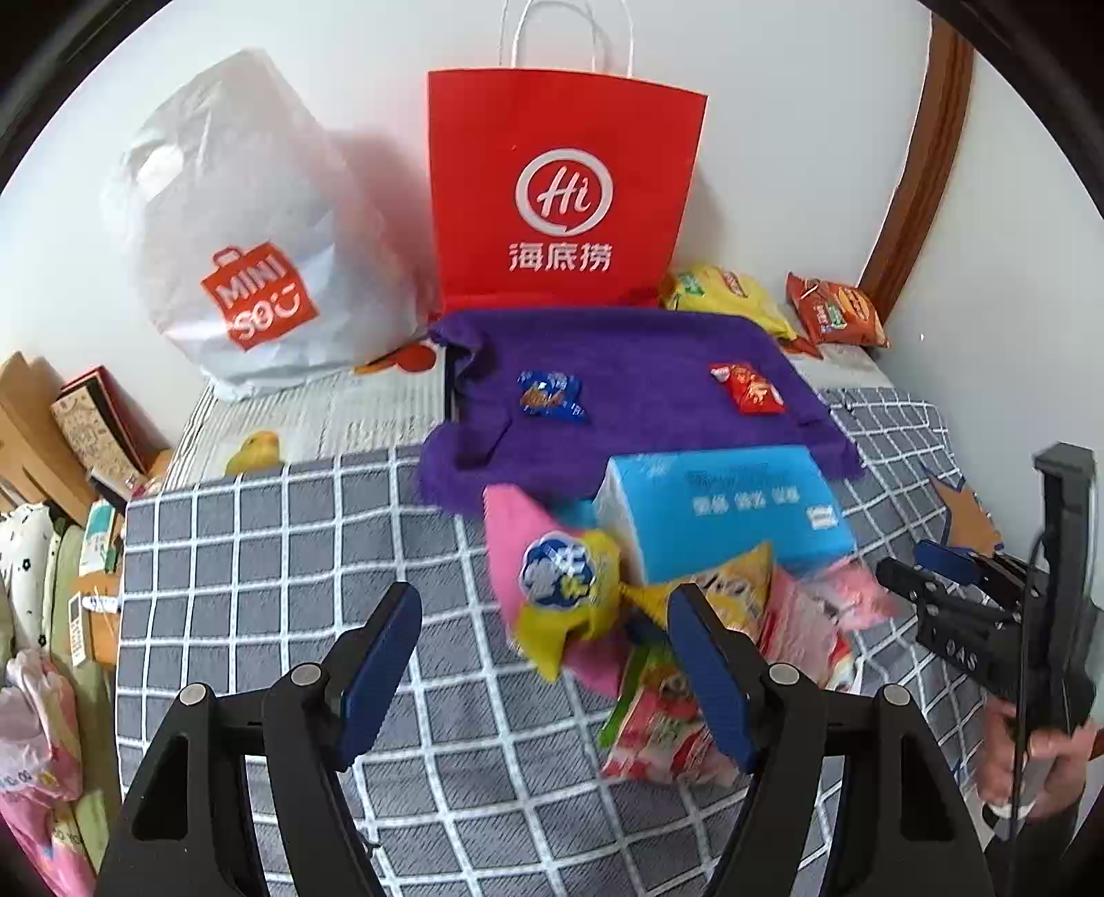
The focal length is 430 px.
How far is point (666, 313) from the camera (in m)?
0.41
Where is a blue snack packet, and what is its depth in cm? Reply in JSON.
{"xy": [550, 394], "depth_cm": 33.4}
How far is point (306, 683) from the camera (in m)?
0.07
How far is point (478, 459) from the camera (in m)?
0.29
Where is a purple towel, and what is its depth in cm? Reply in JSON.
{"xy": [649, 394], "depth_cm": 36.5}
